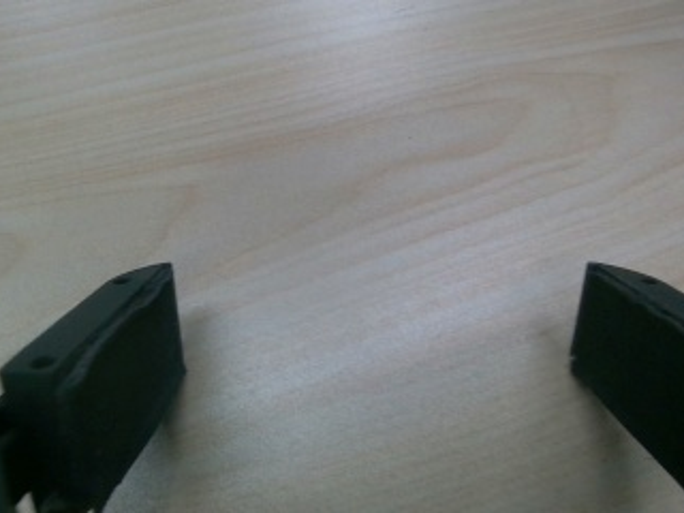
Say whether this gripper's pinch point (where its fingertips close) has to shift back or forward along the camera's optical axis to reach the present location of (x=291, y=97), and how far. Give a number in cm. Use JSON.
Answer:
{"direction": "forward", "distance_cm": 2.3}

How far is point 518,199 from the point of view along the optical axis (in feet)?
0.401

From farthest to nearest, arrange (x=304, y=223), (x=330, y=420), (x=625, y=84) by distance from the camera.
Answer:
1. (x=625, y=84)
2. (x=304, y=223)
3. (x=330, y=420)

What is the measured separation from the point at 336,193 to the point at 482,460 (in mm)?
70

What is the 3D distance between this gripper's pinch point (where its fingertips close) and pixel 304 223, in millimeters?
23

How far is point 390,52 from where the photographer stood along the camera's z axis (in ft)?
0.479

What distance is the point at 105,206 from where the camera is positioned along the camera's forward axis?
118mm

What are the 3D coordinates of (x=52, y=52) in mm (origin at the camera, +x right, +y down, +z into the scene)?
(-91, -64, 143)

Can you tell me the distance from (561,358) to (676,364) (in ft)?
0.127

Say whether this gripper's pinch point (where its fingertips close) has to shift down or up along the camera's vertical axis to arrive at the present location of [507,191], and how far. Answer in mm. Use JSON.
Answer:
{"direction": "up", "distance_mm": 25}

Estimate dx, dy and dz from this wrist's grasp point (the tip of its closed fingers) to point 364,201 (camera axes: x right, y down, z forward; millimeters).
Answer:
(-1, -22, 7)

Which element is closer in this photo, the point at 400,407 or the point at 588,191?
the point at 400,407

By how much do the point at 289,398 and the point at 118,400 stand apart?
0.039m

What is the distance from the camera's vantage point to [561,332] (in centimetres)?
10.6

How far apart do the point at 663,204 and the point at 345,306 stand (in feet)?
0.290

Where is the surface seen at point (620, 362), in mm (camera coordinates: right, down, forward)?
(46, 17, 76)

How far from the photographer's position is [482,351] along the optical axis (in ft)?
0.340

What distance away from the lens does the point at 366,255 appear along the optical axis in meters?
0.114

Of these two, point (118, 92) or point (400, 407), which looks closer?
point (400, 407)

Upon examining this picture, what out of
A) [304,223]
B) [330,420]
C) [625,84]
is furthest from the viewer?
[625,84]

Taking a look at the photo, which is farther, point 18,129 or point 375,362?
point 18,129

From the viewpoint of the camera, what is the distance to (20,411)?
5.7 cm

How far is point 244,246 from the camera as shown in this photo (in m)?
0.114

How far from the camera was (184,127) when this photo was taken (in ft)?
0.429

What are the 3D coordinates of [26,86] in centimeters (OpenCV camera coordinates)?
(-9.5, -5.1, 13.6)

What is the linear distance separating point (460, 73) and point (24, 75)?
0.133 meters

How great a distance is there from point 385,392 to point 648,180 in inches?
3.63
